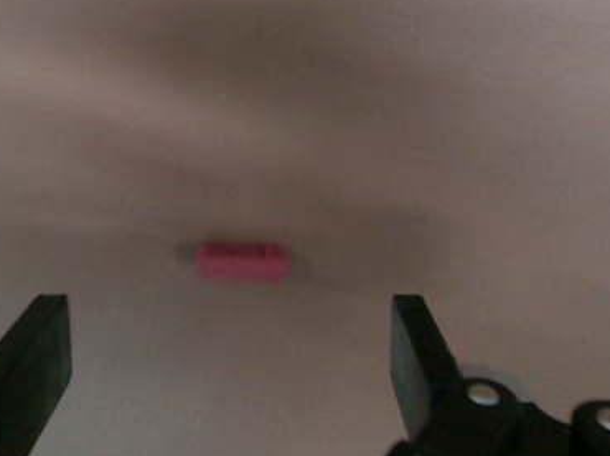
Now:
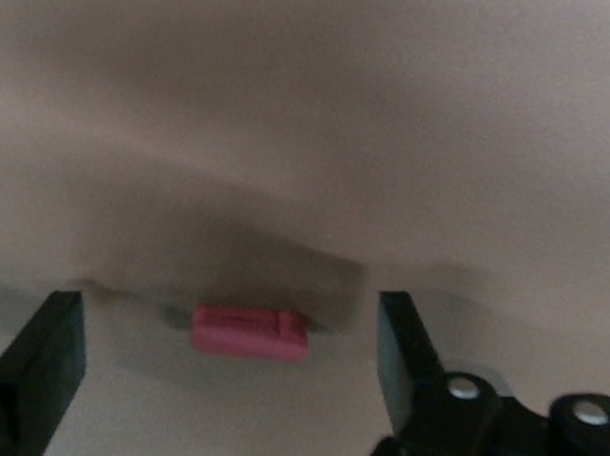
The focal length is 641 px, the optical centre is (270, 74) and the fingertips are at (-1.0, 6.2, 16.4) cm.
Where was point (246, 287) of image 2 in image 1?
[237, 226]
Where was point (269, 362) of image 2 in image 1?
[254, 285]
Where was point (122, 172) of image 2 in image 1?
[134, 135]
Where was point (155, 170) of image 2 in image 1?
[161, 135]
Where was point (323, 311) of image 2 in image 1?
[302, 243]
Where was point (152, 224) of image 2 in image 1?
[159, 178]
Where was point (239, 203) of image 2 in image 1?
[229, 159]
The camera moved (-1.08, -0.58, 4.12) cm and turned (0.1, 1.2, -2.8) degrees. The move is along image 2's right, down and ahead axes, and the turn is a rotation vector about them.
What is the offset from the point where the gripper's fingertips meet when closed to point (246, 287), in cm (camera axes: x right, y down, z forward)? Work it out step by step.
In image 1: (237, 226)
Lens distortion: small
Without the rotation = (237, 226) rotated by (-0.1, -1.2, 2.8) degrees = (216, 225)
Parallax in y = 225 − 287 = -62 px
Pixels from centre = 225 − 74 = 151 px
Depth = (focal length × move down − pixels from centre × move ahead) ÷ parallax = (641 × (-0.58) − 151 × 4.12) ÷ (-62) = (-371.78 − 622.12) ÷ (-62) = -993.9 ÷ (-62) = 16.0 cm
Right of the camera = (x − centre x) × depth ÷ focal length = (246 − 270) × 16.0 ÷ 641 = -0.6 cm
Down from the camera = (y − centre y) × depth ÷ focal length = (287 − 74) × 16.0 ÷ 641 = 5.3 cm
Offset = (right, down, depth) − fingertips = (-0.6, 5.3, 16.0) − (-1.0, 6.2, 16.4) = (0.4, -0.9, -0.4) cm
Between the fingers? yes
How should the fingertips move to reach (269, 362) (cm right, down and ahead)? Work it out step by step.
In image 1: (254, 285)
Lens distortion: small
Without the rotation = (254, 285) rotated by (-0.1, -1.2, 2.8) degrees = (230, 285)
Parallax in y = 285 − 362 = -77 px
Pixels from centre = 285 − 74 = 211 px
Depth = (focal length × move down − pixels from centre × move ahead) ÷ parallax = (641 × (-0.58) − 211 × 4.12) ÷ (-77) = (-371.78 − 869.32) ÷ (-77) = -1241.1 ÷ (-77) = 16.1 cm
Right of the camera = (x − centre x) × depth ÷ focal length = (269 − 270) × 16.1 ÷ 641 = 0.0 cm
Down from the camera = (y − centre y) × depth ÷ focal length = (362 − 74) × 16.1 ÷ 641 = 7.2 cm
Offset = (right, down, depth) − fingertips = (0.0, 7.2, 16.1) − (-1.0, 6.2, 16.4) = (1.0, 1.0, -0.3) cm
Between the fingers? maybe
